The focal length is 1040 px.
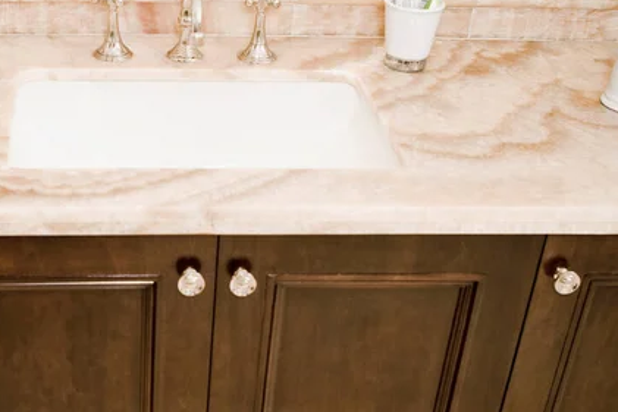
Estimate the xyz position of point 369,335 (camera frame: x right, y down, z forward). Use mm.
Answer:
(83, 179, 1433)

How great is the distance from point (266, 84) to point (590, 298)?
2.04ft

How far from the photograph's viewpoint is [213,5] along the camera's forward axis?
1.76 meters

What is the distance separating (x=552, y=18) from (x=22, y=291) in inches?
42.7

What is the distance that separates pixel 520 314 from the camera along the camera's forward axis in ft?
4.74

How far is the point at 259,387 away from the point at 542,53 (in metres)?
0.82

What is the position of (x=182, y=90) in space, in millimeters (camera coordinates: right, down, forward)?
(-205, -188, 1684)

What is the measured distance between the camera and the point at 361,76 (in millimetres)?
1694

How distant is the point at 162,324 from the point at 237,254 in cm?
15

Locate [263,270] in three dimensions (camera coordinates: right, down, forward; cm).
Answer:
(-6, 8, 134)

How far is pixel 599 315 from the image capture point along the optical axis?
147 cm

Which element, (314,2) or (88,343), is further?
(314,2)

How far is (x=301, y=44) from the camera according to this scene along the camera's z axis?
180cm

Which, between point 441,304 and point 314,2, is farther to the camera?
point 314,2

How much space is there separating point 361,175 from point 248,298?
22cm

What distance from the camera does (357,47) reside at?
1.80 m

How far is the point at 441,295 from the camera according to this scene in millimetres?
1416

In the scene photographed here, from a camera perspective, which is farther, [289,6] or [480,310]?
[289,6]

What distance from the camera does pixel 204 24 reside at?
1.78m

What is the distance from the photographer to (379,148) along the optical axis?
1.55 m

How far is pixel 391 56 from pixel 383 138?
9.9 inches
